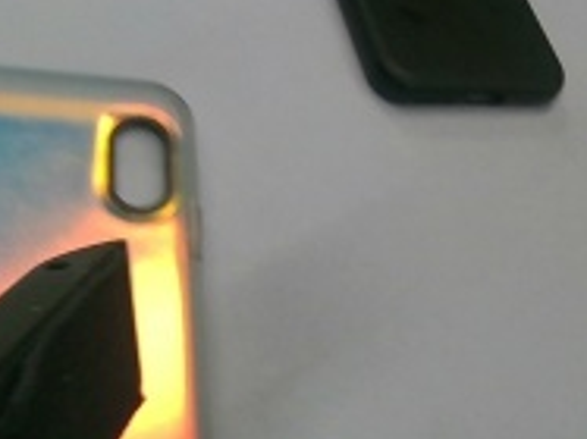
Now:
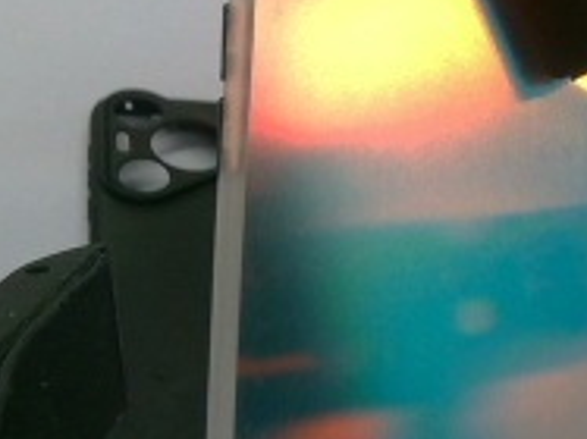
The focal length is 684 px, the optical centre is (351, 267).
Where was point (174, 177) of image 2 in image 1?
out of view
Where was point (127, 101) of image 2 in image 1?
out of view
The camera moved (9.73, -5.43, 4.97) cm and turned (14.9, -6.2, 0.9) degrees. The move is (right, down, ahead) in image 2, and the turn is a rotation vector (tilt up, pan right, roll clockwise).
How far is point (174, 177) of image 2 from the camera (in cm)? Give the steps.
Same point in image 1: out of view, so can't triangulate
Depth ≈ 24.3 cm
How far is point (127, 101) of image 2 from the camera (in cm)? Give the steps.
Same point in image 1: out of view, so can't triangulate
Depth ≈ 26.7 cm
